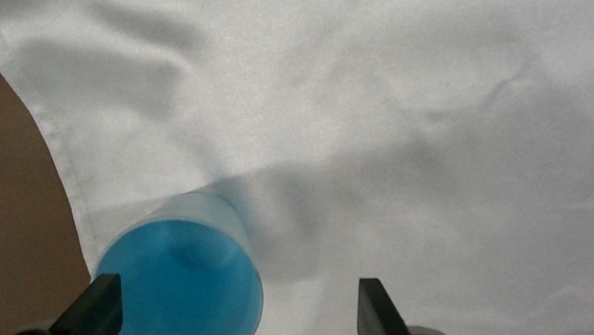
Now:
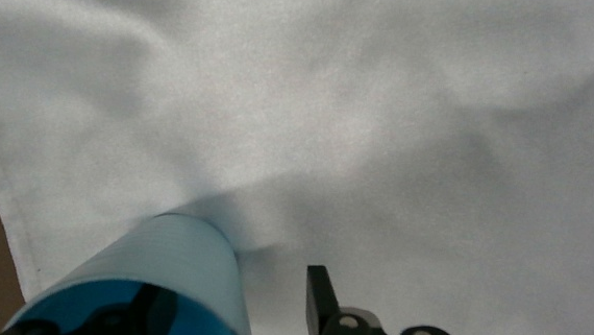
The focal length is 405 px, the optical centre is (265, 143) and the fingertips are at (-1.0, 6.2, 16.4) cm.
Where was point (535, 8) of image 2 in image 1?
[451, 39]
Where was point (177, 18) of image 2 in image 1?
[199, 50]
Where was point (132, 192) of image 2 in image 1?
[166, 176]
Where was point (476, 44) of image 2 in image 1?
[412, 64]
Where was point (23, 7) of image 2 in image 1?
[93, 45]
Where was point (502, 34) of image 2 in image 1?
[430, 57]
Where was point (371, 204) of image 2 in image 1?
[341, 182]
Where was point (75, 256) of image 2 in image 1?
[123, 225]
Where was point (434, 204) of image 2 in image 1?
[387, 181]
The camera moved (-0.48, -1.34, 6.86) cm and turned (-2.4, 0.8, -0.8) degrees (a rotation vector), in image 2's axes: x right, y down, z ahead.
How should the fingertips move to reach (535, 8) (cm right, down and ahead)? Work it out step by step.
Same point in image 1: (451, 39)
Lens distortion: small
Without the rotation = (451, 39) rotated by (2.4, -0.8, 0.8) degrees = (448, 24)
Shift in x = 448 − 535 = -87 px
Pixels from centre = 448 − 265 = 183 px
Depth = (focal length × move right − pixels from centre × move ahead) ÷ shift = (405 × (-0.48) − 183 × 6.86) ÷ (-87) = (-194.4 − 1255.38) ÷ (-87) = -1449.78 ÷ (-87) = 16.7 cm
Right of the camera = (x − centre x) × depth ÷ focal length = (535 − 265) × 16.7 ÷ 405 = 11.1 cm
Down from the camera = (y − centre y) × depth ÷ focal length = (8 − 143) × 16.7 ÷ 405 = -5.6 cm
From the fingertips = (right, down, depth) − fingertips = (11.1, -5.6, 16.7) − (-1.0, 6.2, 16.4) = (12.1, -11.8, 0.3) cm
Would the fingertips close on that exact spot? no
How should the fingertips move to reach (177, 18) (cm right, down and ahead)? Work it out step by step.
Same point in image 1: (199, 50)
Lens distortion: small
Without the rotation = (199, 50) rotated by (2.4, -0.8, 0.8) degrees = (194, 31)
Shift in x = 194 − 177 = 17 px
Pixels from centre = 194 − 265 = -71 px
Depth = (focal length × move right − pixels from centre × move ahead) ÷ shift = (405 × (-0.48) − (-71) × 6.86) ÷ 17 = (-194.4 − (-487.06)) ÷ 17 = 292.66 ÷ 17 = 17.2 cm
Right of the camera = (x − centre x) × depth ÷ focal length = (177 − 265) × 17.2 ÷ 405 = -3.7 cm
Down from the camera = (y − centre y) × depth ÷ focal length = (18 − 143) × 17.2 ÷ 405 = -5.3 cm
From the fingertips = (right, down, depth) − fingertips = (-3.7, -5.3, 17.2) − (-1.0, 6.2, 16.4) = (-2.7, -11.5, 0.8) cm
Would the fingertips close on that exact spot? no
